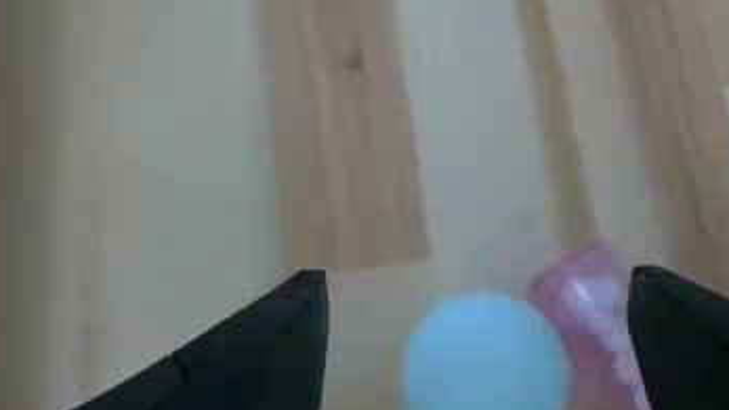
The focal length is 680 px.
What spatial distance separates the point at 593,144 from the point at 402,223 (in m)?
0.056

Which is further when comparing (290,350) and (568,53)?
(568,53)

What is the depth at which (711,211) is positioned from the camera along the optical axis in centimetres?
17.0

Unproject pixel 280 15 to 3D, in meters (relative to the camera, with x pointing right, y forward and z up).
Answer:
(-0.024, 0.199, 0.055)

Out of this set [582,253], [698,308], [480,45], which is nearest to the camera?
[698,308]

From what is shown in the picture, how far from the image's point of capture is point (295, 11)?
199 millimetres

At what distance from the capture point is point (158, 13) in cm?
20.2

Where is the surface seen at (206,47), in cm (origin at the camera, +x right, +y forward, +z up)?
(-4.5, 19.7, 4.5)

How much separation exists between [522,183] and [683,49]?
0.063 m

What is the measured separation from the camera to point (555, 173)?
17.7 centimetres

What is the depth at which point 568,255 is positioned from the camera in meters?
0.170

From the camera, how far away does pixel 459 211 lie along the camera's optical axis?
0.176m

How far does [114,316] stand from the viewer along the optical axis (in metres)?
0.176

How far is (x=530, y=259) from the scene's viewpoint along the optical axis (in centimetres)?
17.1

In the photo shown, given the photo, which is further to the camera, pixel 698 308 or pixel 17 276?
pixel 17 276

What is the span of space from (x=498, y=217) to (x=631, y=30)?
2.70 inches

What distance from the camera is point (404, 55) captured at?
0.628 feet

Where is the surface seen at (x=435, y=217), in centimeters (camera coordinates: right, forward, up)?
(1.9, 17.6, -0.3)

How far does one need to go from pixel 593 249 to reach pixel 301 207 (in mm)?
76

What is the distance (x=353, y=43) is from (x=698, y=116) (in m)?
0.098

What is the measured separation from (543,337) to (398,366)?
0.066 m

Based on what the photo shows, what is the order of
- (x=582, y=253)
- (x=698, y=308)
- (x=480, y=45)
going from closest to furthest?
(x=698, y=308), (x=582, y=253), (x=480, y=45)
